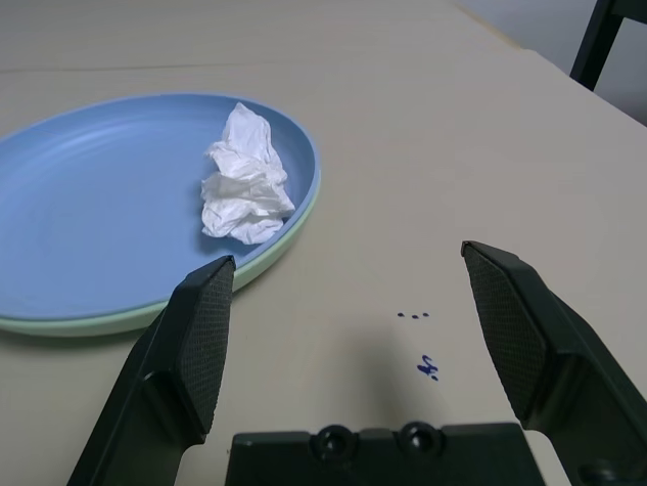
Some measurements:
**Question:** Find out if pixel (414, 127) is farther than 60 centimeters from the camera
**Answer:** no

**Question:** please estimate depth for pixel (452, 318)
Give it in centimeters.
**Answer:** 16.9 centimeters.

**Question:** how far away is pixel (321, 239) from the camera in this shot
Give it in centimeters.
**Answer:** 20.9 centimeters.

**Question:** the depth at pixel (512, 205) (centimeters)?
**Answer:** 23.4 centimeters or so.

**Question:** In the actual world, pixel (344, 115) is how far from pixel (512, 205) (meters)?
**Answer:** Roughly 0.161 meters.

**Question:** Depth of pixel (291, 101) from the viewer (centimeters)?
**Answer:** Close to 35.9 centimeters.

